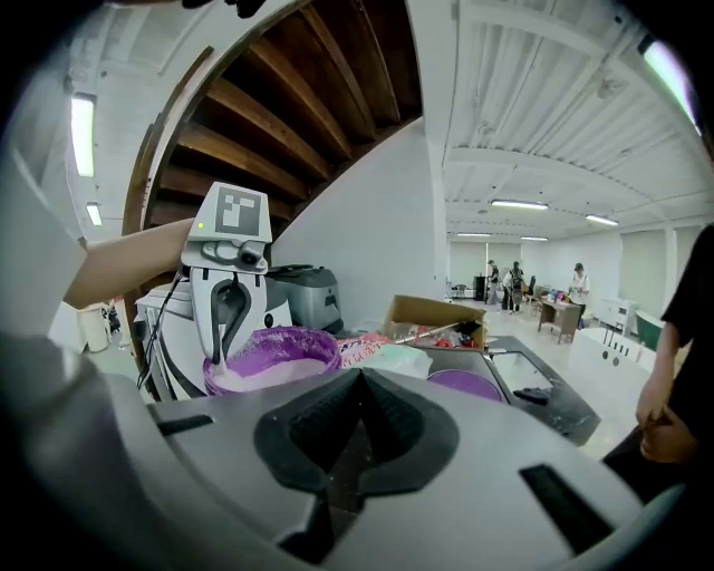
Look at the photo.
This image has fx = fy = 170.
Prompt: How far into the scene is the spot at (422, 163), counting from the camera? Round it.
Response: ~49 in

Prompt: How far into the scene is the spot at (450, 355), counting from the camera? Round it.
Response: ~18 in

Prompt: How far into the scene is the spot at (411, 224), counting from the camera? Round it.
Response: ~53 in

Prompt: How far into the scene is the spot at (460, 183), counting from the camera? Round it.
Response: ~97 in

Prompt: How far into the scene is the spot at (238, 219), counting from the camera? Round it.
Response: ~6 in

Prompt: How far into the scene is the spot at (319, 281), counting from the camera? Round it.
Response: ~46 in

